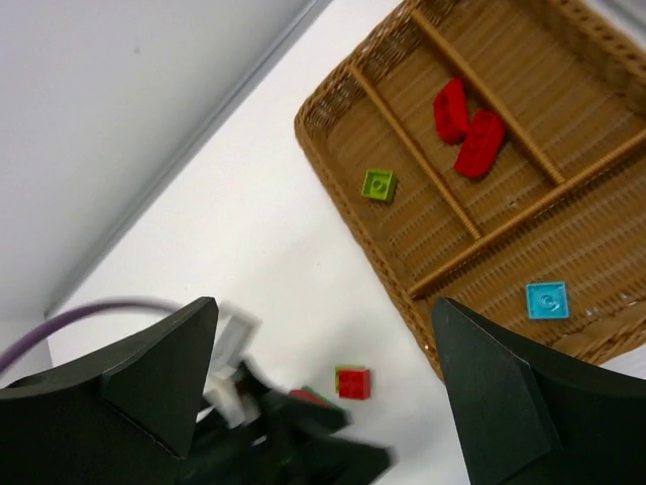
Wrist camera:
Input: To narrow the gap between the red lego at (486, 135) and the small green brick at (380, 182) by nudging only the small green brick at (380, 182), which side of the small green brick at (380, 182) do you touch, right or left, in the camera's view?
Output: Left.
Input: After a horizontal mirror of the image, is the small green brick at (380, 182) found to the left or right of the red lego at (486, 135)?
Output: Right.
